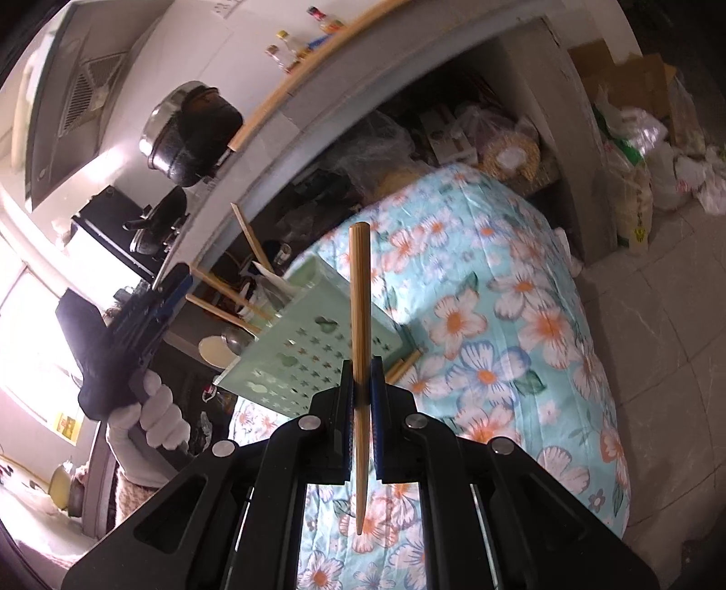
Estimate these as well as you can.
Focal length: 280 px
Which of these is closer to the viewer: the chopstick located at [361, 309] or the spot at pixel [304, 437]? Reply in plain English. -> The spot at pixel [304, 437] is closest.
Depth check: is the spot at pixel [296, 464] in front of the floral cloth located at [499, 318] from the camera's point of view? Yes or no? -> Yes
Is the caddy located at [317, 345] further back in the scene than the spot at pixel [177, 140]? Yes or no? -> No
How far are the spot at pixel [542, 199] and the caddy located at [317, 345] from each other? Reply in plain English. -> That's roughly 0.666 m.
